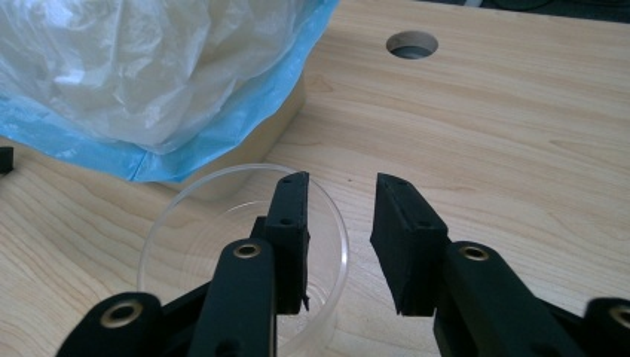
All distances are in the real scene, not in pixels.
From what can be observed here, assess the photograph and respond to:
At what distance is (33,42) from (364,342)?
0.643ft

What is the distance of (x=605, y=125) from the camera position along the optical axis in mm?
232

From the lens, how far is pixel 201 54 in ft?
0.47

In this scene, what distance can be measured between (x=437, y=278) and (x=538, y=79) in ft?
0.89

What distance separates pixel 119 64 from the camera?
0.12 meters

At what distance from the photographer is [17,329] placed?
19.5cm

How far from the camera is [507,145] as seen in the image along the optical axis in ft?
0.76

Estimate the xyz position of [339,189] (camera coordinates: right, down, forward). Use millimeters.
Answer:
(18, 8, 227)

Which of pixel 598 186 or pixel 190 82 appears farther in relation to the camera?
pixel 598 186

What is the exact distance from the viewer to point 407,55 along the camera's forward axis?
0.32m

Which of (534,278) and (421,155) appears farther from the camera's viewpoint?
(421,155)

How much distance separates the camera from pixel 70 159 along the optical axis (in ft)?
0.53

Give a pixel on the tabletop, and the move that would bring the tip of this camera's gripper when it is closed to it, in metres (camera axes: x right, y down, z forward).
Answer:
[412,45], offset (0.092, -0.143, 0.219)

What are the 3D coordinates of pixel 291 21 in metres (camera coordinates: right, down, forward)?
(-0.014, -0.096, 0.198)

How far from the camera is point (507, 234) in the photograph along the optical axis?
193mm

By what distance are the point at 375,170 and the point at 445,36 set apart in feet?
0.60

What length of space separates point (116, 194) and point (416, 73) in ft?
0.89

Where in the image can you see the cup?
[225,201]

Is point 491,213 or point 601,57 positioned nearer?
point 491,213
